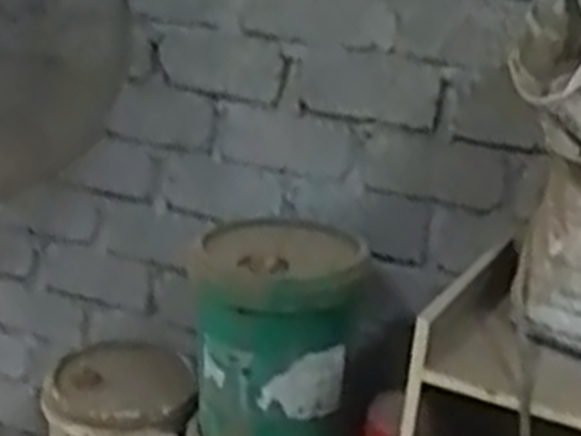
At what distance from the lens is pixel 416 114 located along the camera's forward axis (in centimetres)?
200.0

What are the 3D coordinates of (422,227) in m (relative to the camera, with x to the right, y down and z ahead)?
(0.239, 0.018, 2.077)

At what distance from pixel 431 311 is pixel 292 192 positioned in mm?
557

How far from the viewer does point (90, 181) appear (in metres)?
2.242

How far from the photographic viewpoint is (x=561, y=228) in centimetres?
166.1

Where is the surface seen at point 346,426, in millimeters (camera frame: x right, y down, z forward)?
(105, 397, 2152)

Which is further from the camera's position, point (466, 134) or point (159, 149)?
point (159, 149)

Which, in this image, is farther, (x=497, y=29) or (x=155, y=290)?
(x=155, y=290)

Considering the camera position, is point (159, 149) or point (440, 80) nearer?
point (440, 80)

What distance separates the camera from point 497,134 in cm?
195.9

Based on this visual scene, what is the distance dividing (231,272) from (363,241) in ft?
0.832

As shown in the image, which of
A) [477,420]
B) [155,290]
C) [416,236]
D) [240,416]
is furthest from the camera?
[155,290]

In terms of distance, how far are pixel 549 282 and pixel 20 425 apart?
1469 mm

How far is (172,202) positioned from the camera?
223.2cm

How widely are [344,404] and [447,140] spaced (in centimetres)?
52.4

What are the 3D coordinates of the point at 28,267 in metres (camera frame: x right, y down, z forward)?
(-0.567, 0.108, 2.425)

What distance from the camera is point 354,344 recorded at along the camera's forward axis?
207.8 cm

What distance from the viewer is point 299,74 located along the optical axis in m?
2.089

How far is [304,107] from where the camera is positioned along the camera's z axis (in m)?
2.111

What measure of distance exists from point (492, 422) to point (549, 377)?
126 mm

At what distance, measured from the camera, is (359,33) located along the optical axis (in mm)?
1983

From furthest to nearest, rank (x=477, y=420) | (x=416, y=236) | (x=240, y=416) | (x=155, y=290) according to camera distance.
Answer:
(x=155, y=290), (x=416, y=236), (x=240, y=416), (x=477, y=420)

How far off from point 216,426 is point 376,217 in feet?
1.585
